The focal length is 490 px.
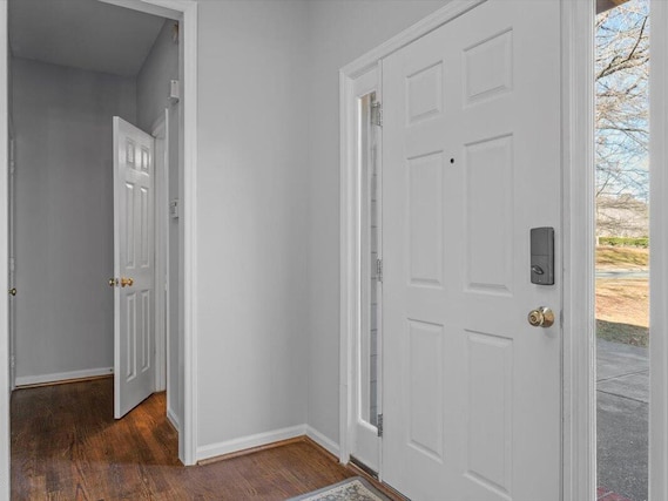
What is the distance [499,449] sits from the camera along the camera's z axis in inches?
67.0

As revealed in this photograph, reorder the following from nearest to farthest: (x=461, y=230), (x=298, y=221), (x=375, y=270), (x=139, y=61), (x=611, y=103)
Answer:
(x=611, y=103)
(x=461, y=230)
(x=375, y=270)
(x=298, y=221)
(x=139, y=61)

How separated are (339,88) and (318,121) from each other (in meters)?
0.28

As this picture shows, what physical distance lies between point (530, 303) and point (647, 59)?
0.77 metres

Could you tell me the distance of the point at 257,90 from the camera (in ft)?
9.08

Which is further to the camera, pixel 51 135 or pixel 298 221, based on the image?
pixel 51 135

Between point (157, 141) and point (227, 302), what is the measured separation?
69.9 inches

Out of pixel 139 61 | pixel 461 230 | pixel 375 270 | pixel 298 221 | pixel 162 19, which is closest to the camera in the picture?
pixel 461 230

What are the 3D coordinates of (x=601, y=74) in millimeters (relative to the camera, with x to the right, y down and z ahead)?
(790, -520, 1446)

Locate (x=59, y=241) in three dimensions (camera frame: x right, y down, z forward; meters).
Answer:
(-2.37, -0.08, 4.25)

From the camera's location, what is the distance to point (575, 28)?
1449 mm

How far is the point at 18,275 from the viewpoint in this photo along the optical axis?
162 inches

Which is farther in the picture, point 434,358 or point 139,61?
point 139,61

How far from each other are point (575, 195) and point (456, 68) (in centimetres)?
71

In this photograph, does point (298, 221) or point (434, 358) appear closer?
point (434, 358)

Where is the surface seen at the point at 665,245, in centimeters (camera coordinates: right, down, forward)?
(83, -1, 123)

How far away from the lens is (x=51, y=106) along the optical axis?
422 centimetres

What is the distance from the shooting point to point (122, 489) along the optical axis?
2287mm

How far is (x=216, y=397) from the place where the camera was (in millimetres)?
2647

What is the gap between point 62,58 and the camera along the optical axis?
162 inches

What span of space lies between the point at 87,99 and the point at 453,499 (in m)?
4.30

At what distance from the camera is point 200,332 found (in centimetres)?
261

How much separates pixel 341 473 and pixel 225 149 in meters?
1.79
